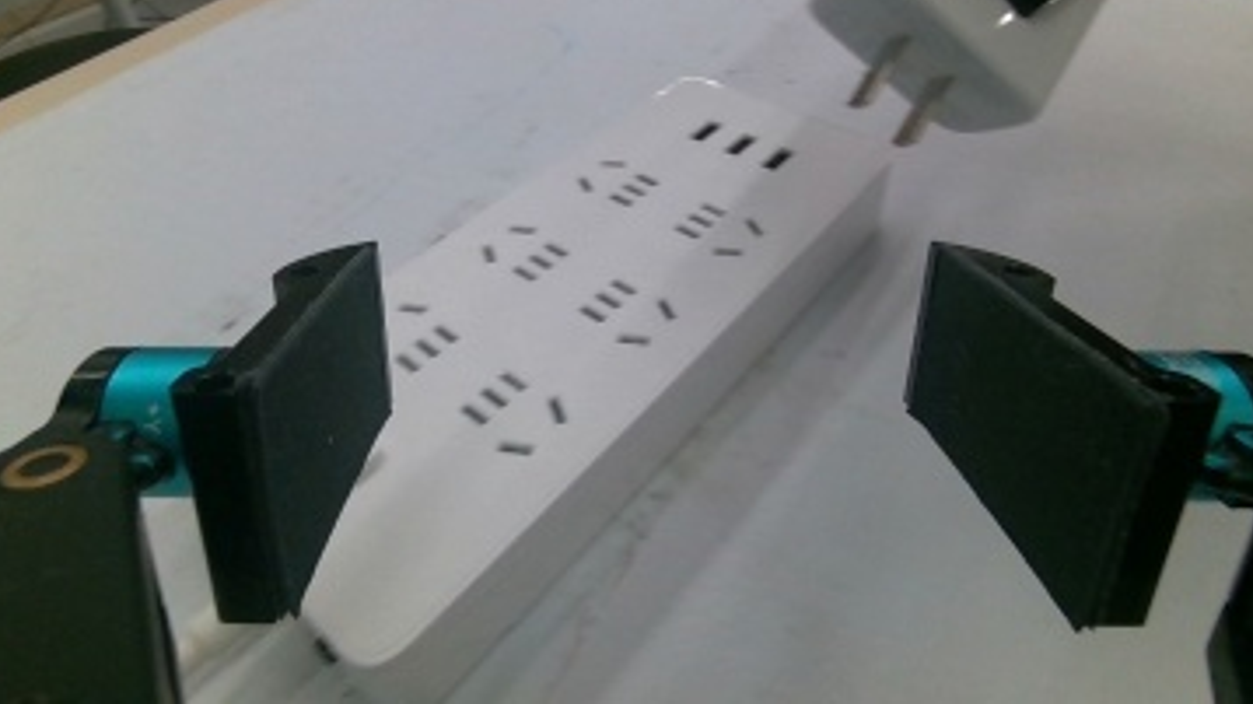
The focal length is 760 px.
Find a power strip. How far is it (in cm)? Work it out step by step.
Location: (589, 309)
Endpoints: (439, 245), (667, 458)
Size in pixels = √((667 - 439)² + (458 - 245)²) = 312 px
Real size ≈ 8.9 cm
Distance = focal length × real size / size in pixels = 760 × 8.9 / 312 = 21.7 cm
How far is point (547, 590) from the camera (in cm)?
17.7
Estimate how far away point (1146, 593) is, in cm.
7.1
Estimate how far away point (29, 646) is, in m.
0.046
